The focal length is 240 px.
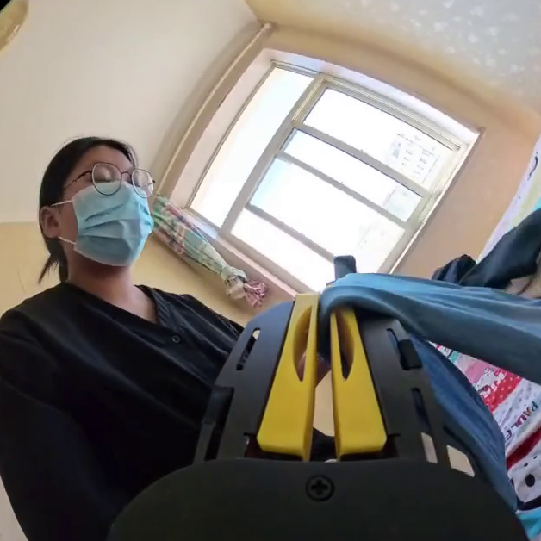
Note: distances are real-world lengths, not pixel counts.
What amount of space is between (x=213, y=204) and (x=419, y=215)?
1673 mm

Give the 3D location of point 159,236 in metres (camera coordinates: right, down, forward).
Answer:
(-0.955, -0.304, 1.987)

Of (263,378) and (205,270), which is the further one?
(205,270)

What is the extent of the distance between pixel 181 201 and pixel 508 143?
8.394 feet

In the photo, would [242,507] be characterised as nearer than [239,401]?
Yes

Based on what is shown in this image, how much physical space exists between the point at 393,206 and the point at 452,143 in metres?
0.657

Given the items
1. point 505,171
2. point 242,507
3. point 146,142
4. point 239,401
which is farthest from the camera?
point 146,142

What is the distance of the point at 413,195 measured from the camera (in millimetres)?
1365

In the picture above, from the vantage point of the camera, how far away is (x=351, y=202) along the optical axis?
5.083 ft

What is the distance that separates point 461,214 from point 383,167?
0.607 meters

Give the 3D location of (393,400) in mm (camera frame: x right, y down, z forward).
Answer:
(35, 38, 57)

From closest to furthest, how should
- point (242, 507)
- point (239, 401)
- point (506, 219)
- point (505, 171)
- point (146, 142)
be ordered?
1. point (242, 507)
2. point (239, 401)
3. point (506, 219)
4. point (505, 171)
5. point (146, 142)

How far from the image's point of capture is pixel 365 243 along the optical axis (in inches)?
59.60

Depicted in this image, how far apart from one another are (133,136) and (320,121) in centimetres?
141.5

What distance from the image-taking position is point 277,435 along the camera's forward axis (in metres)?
0.056

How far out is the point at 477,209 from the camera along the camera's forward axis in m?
1.025

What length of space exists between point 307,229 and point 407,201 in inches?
28.60

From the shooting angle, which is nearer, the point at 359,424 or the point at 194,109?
the point at 359,424

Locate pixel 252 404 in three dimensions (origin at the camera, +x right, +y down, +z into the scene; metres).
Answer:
(-0.007, 0.040, 0.065)

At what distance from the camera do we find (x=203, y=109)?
1.787 meters

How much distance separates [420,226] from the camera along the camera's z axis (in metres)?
1.244

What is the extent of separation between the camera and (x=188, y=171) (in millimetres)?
1995

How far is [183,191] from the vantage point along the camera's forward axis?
82.62 inches
